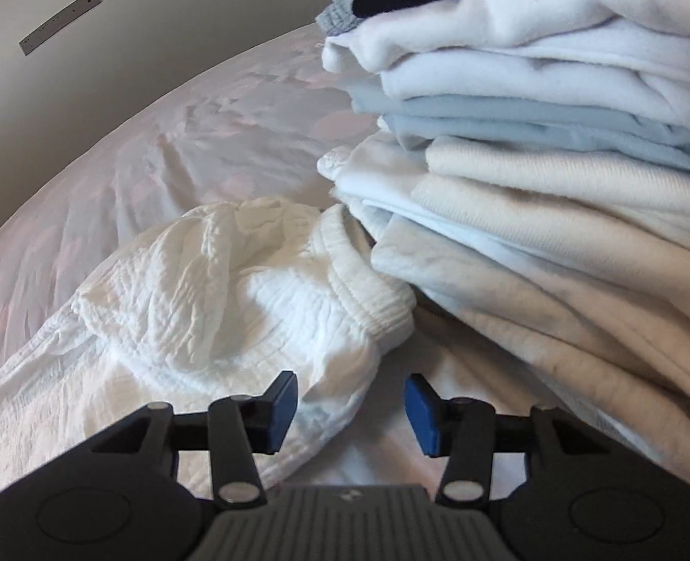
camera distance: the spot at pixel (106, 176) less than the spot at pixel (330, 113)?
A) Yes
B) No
B
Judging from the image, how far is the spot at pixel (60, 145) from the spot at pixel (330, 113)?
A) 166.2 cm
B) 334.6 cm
A
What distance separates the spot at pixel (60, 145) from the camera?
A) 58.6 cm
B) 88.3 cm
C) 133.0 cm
C
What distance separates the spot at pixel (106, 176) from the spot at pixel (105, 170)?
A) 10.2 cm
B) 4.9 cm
B
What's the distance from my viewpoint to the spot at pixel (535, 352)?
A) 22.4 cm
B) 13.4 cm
B
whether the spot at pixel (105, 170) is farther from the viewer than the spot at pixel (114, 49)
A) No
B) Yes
A
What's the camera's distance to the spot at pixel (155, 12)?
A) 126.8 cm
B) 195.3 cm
A
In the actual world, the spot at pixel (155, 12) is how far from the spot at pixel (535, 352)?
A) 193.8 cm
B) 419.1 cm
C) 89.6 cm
A
